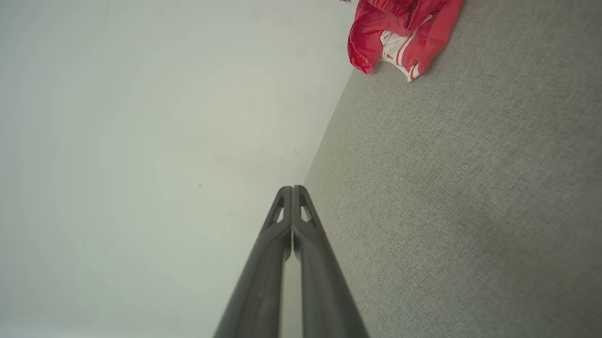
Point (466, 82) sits nineteen centimetres from the camera.
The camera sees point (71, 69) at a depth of fifty-one centimetres.
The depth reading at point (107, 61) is fifty-one centimetres.
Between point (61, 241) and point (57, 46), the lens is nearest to point (57, 46).
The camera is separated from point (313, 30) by fifty-one centimetres.
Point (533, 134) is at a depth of fourteen centimetres.
